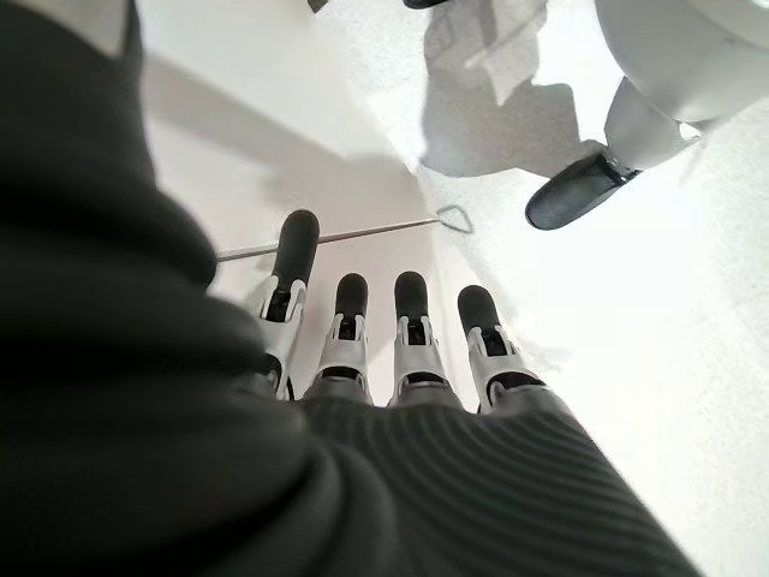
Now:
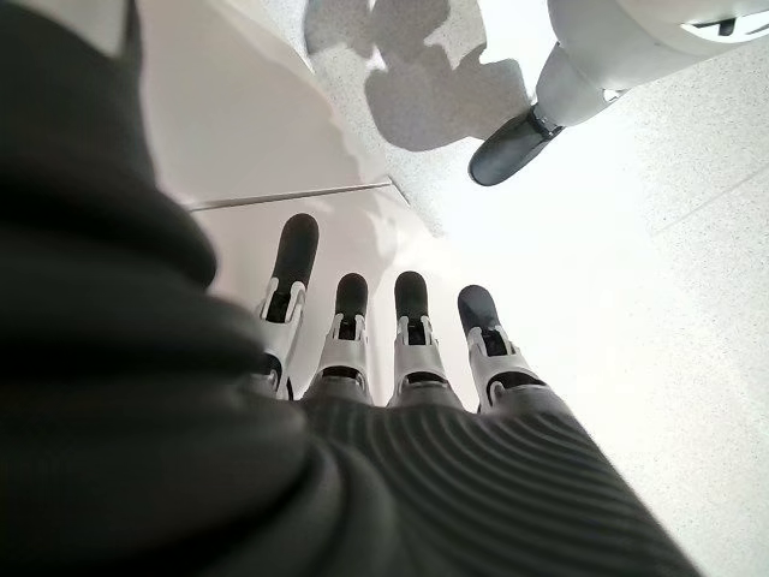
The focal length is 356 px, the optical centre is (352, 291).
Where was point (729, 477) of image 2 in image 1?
out of view
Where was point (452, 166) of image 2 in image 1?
[506, 206]
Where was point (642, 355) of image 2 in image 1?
[714, 441]
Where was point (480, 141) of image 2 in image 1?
[541, 182]
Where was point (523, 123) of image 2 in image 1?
[591, 166]
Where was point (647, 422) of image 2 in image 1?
[711, 520]
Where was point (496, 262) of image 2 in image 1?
[548, 314]
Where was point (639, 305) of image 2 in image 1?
[716, 383]
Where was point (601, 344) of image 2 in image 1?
[666, 422]
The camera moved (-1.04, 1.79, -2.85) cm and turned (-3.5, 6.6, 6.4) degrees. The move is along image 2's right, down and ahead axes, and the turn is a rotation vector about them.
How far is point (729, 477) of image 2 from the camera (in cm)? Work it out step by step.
Same point in image 1: out of view, so can't triangulate
Depth by eye ≈ 56.1 cm
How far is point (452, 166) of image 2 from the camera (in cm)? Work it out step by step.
Same point in image 1: (506, 206)
Lens distortion: small
Without the rotation = (506, 206) rotated by (3.5, -6.6, -6.4) degrees = (451, 172)
Disparity in y = 172 - 166 = 6 px, too small to triangulate
Depth by eye ≈ 54.3 cm
